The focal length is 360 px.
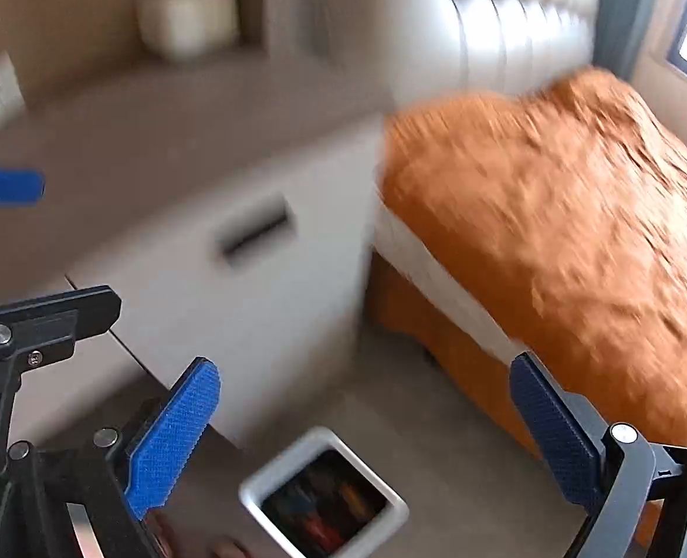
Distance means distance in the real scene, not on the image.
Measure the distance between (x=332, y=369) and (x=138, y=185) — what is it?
620 mm

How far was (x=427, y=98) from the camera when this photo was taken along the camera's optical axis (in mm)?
660

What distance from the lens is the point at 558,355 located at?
503 millimetres

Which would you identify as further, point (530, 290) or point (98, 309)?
point (530, 290)

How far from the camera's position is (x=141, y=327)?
294mm

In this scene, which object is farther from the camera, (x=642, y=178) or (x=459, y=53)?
(x=642, y=178)

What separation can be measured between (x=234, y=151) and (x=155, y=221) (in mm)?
77

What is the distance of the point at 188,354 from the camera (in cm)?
37.4

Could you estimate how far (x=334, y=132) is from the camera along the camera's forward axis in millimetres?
286

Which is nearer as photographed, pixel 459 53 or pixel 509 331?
pixel 509 331

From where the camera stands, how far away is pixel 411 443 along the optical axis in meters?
0.839

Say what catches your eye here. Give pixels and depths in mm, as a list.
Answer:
- padded cream headboard (494, 12): 644 mm

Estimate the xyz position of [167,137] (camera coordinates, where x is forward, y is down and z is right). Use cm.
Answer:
(25.4, -11.3, -14.6)

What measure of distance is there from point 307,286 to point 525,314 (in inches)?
13.99

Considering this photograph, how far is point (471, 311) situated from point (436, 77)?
474 millimetres

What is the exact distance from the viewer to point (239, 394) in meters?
0.530

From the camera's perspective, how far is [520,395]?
9.6 centimetres

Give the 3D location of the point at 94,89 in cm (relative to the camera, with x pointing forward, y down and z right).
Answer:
(32.7, -23.2, -31.9)
